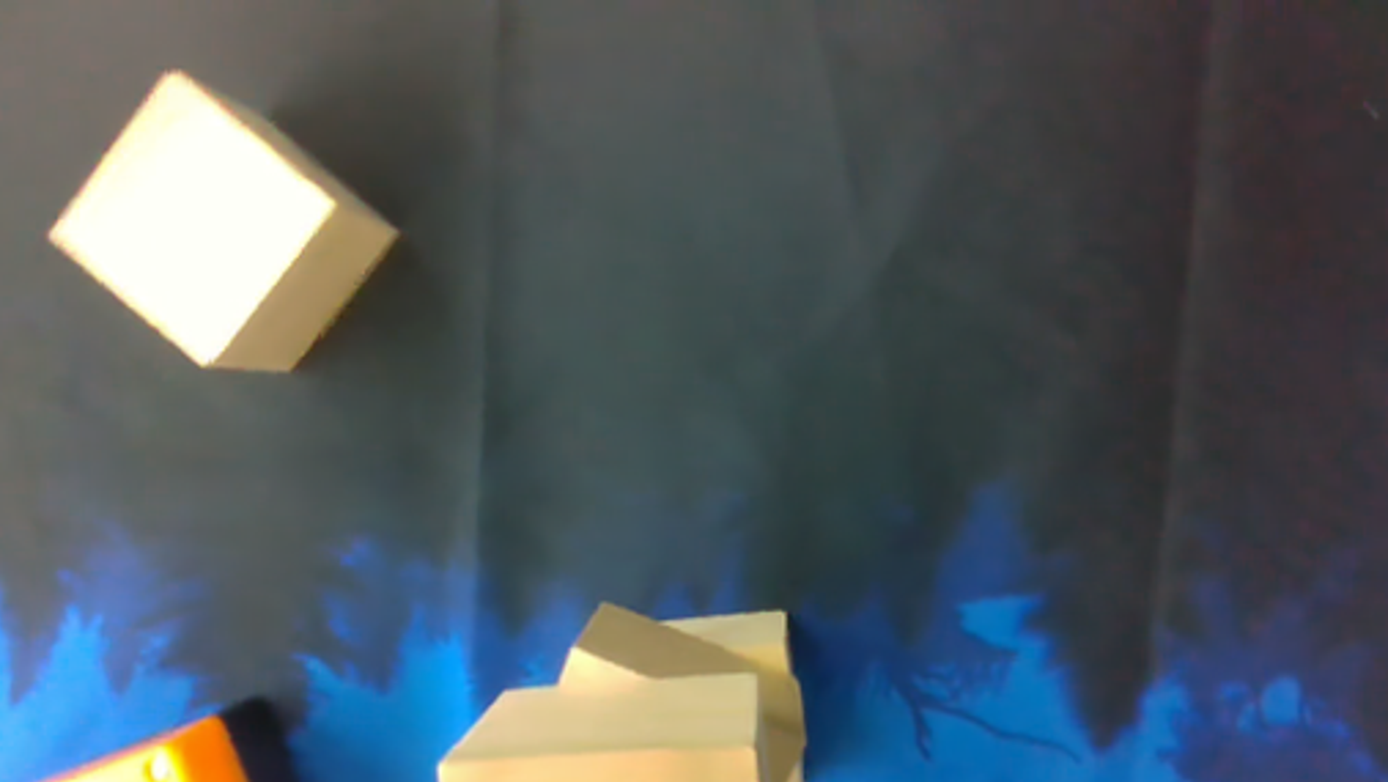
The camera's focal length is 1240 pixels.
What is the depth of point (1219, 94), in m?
0.374
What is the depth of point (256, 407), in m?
0.417
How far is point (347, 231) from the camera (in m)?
0.370
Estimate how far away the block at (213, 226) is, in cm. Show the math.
Actual span ≈ 8.1 cm
Opposite edges: (113, 145), (330, 322)
Span in the image = √((330 − 113)² + (322 − 145)²) = 280 px
Distance from the camera = focal length × actual span / span in the image = 1240 × 8.1 / 280 = 35.9 cm
